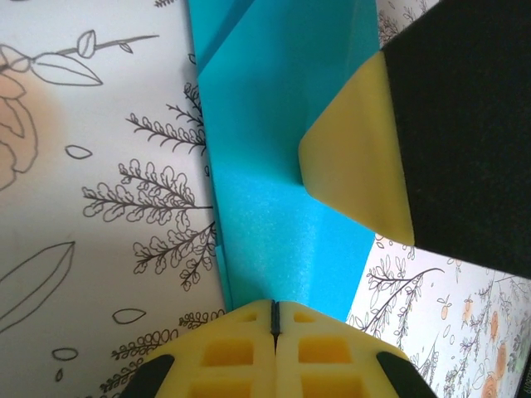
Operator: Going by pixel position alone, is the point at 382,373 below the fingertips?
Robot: Yes.
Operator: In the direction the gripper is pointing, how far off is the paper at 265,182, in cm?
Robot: 1.8 cm along the approach axis.
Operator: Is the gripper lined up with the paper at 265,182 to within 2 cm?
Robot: no
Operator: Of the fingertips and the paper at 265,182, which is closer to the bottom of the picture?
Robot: The fingertips are closer to the bottom edge than the paper at 265,182.
